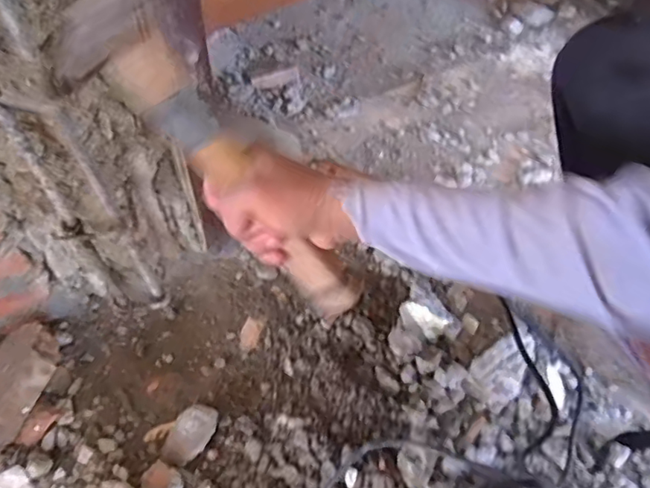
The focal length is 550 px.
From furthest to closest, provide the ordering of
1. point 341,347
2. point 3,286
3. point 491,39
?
point 491,39, point 341,347, point 3,286

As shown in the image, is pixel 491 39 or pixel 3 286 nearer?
pixel 3 286

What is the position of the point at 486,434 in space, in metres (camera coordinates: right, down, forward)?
(0.185, 0.222, 0.676)

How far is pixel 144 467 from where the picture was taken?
0.62 m

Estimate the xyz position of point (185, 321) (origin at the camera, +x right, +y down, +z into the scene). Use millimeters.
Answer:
(-194, 107, 751)

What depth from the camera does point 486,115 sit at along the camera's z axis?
0.95 metres

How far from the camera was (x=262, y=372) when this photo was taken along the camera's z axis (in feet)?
2.32

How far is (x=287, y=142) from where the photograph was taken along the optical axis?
0.88 metres

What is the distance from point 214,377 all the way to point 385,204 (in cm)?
41.4

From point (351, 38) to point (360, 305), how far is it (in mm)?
548

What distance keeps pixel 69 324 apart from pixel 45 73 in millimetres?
434

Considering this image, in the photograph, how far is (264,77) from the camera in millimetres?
948

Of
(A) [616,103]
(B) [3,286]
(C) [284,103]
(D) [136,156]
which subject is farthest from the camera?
(C) [284,103]

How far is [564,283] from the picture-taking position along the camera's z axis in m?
0.38

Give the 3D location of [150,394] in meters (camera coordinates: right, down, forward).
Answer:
(-0.224, 0.193, 0.691)

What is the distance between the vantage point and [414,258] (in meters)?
0.41

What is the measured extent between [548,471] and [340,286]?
393 millimetres

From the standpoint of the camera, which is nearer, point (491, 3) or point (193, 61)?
point (193, 61)

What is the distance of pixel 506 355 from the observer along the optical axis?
69.4 centimetres

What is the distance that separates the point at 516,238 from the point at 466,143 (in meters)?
0.57

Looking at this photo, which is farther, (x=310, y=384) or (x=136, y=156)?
(x=310, y=384)

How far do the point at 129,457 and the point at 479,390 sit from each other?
0.42 m

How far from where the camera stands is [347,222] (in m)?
0.40
